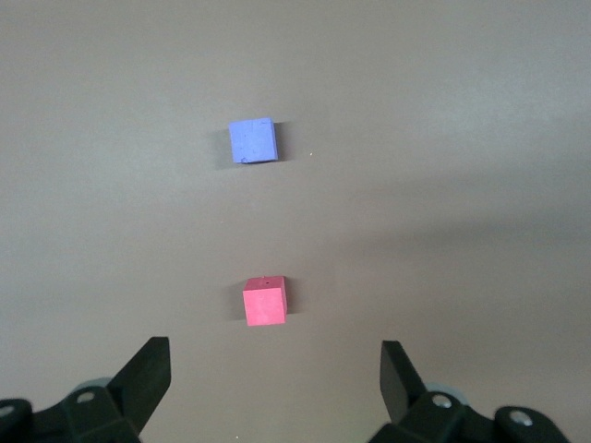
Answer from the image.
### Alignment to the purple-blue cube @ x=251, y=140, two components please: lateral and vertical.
left: 57 mm, then up: 153 mm

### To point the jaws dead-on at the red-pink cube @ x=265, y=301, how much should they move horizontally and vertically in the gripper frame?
left: 41 mm, then down: 89 mm

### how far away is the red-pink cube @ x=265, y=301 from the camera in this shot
554 mm

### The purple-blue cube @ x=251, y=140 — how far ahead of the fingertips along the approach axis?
364 mm

